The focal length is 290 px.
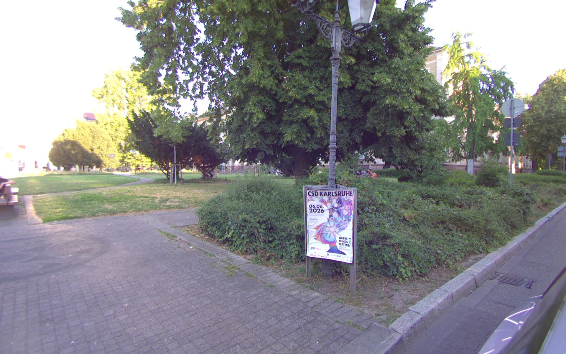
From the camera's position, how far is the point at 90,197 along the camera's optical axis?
11273mm

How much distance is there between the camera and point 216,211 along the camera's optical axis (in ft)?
19.0

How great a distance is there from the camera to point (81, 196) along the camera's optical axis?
37.5 ft

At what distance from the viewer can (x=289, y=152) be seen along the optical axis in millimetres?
15575

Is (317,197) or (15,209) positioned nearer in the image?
(317,197)

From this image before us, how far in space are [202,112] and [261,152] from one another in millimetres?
3893

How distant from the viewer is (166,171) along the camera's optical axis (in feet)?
73.3

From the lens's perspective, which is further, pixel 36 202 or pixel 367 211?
pixel 36 202

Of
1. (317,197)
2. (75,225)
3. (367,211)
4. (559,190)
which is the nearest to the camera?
(317,197)

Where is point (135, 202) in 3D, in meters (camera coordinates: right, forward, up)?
(-4.89, 9.98, -0.94)

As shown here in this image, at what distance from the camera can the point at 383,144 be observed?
37.0ft

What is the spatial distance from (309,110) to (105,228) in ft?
22.6

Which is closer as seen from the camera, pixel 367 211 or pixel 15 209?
pixel 367 211

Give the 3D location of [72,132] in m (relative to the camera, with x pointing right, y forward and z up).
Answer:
(-52.61, 74.69, 10.21)

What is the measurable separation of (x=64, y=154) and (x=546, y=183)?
89.9 m

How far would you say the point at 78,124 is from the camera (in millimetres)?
74775

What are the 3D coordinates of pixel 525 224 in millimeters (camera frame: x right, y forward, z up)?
(6289, 7461, -1256)

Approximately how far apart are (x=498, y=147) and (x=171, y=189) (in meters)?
38.7

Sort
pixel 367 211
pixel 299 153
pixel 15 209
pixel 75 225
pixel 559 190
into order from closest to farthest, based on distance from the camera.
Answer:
pixel 367 211
pixel 75 225
pixel 15 209
pixel 299 153
pixel 559 190

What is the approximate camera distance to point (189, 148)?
2144 cm

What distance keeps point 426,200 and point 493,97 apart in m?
31.3

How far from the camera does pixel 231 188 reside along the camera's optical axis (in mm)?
6271

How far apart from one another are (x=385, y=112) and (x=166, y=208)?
7.91 metres
